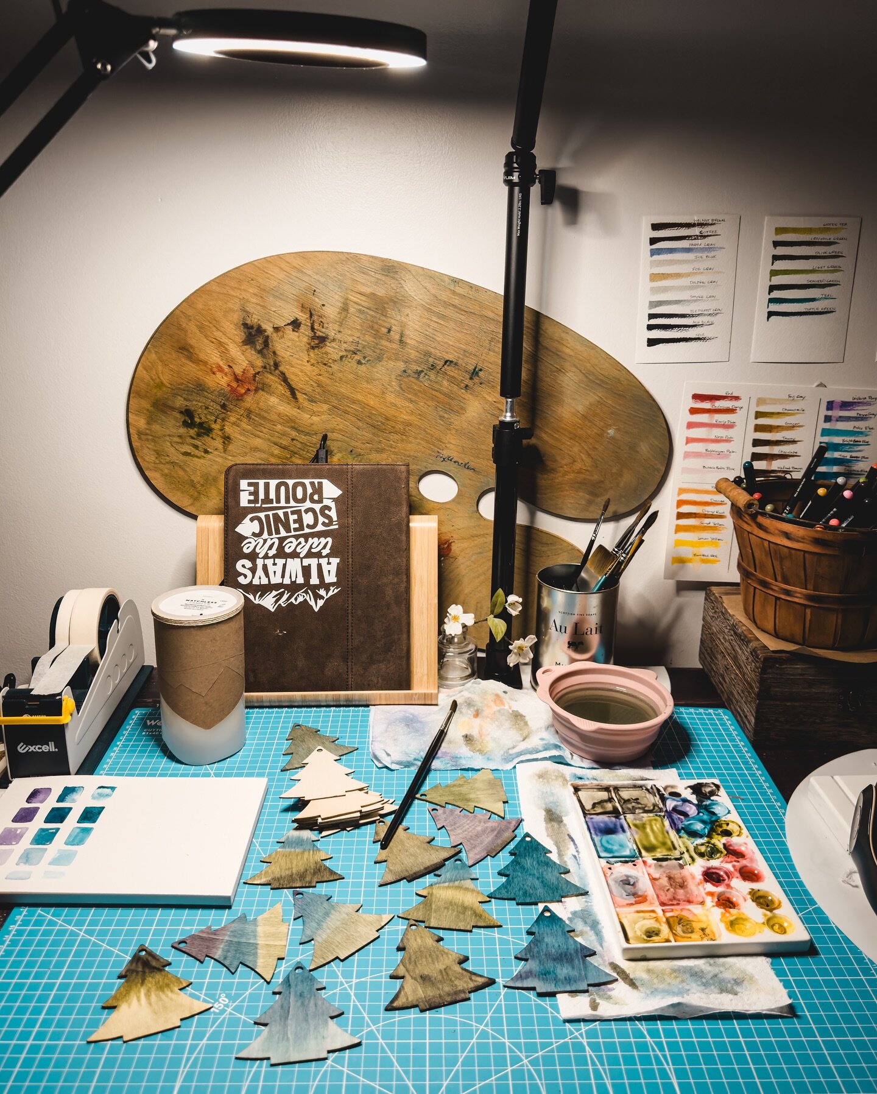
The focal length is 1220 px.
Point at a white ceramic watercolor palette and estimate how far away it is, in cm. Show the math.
Position in the image: (681, 872)
Opposite edges: (572, 784), (802, 951)
Apparent size = sqrt((802 - 572)**2 + (951 - 784)**2) = 284 px
Actual size ~ 20.8 cm
Distance = focal length * actual size / apparent size = 1220 * 20.8 / 284 = 89.4 cm
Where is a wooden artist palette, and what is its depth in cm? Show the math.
Position in the image: (390, 401)
Opposite edges: (145, 348), (666, 457)
Apparent size = sqrt((666 - 145)**2 + (457 - 348)**2) = 532 px
Actual size ~ 50.1 cm
Distance = focal length * actual size / apparent size = 1220 * 50.1 / 532 = 114.9 cm
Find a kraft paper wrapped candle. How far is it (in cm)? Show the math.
Position in the image: (200, 670)
Opposite edges: (196, 585), (204, 762)
Apparent size = sqrt((204 - 196)**2 + (762 - 585)**2) = 177 px
Actual size ~ 14.7 cm
Distance = focal length * actual size / apparent size = 1220 * 14.7 / 177 = 101.3 cm
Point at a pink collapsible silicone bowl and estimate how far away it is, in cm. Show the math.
Position in the image: (604, 732)
Opposite edges: (537, 687), (659, 729)
Apparent size = sqrt((659 - 537)**2 + (729 - 687)**2) = 129 px
Actual size ~ 10.9 cm
Distance = focal length * actual size / apparent size = 1220 * 10.9 / 129 = 103.1 cm
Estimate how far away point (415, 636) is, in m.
1.127
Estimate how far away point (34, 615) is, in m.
1.222
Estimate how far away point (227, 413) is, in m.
1.148
